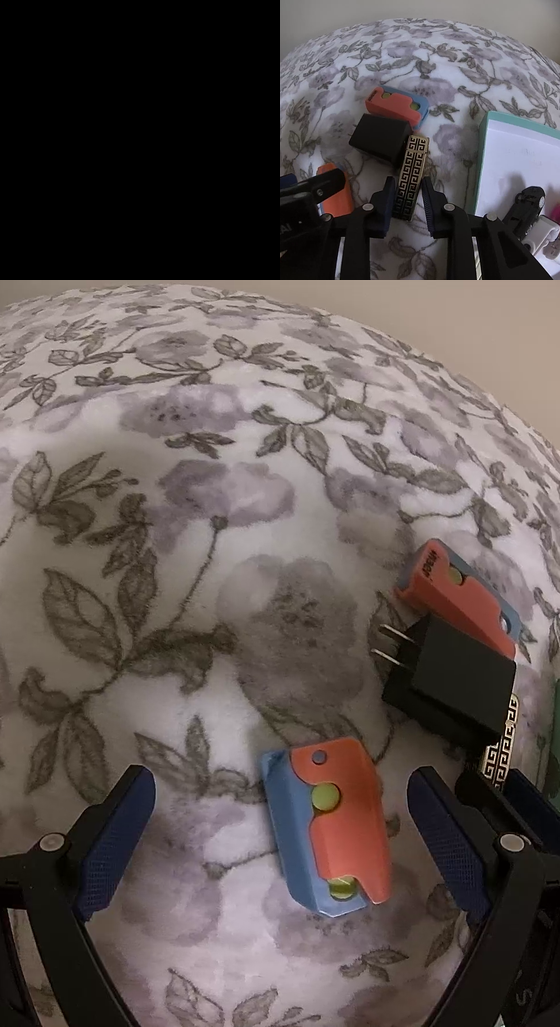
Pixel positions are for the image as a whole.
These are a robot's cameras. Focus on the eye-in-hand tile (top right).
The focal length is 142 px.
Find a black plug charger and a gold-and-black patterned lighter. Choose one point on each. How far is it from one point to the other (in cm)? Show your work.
Black plug charger: pixel (381, 140), depth ≈ 12.6 cm
Gold-and-black patterned lighter: pixel (410, 165), depth ≈ 12.5 cm
Difference in the image plane ≈ 3.5 cm
Depth difference = 12.6 - 12.5 = 0.1 cm
Total distance = sqrt(difference in the image plane^2 + depth difference^2) = sqrt(3.5^2 + 0.1^2) = 3.5 cm
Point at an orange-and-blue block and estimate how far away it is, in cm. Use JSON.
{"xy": [395, 107], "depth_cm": 14.7}
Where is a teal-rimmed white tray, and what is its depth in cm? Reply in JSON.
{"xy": [482, 154], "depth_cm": 11.0}
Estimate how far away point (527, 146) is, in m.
0.124
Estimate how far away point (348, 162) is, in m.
0.152
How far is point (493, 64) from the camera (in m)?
0.180
